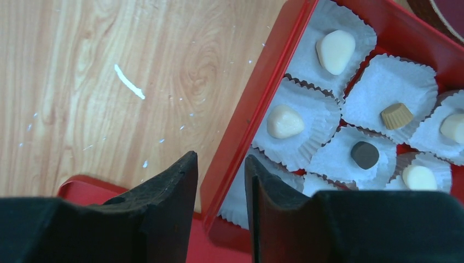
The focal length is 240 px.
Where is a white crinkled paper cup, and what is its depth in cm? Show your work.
Pixel: (290, 150)
Edge pixels: (280, 162), (316, 90)
Size in pixels = sqrt((316 - 280)**2 + (162 - 90)**2) = 80 px
Actual size ~ 6.6 cm
Distance from the camera = focal length * actual size / size in pixels = 240 * 6.6 / 80 = 19.8 cm
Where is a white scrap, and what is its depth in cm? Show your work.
Pixel: (137, 91)
Edge pixels: (114, 68), (144, 98)
Size in pixels = sqrt((144 - 114)**2 + (98 - 68)**2) = 42 px
Actual size ~ 3.3 cm
Distance from the camera = focal length * actual size / size in pixels = 240 * 3.3 / 42 = 18.9 cm
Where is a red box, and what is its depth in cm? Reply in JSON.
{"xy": [410, 39], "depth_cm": 17.7}
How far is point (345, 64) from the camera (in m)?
0.193
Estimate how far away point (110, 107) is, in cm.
19.3
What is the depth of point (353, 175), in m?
0.221
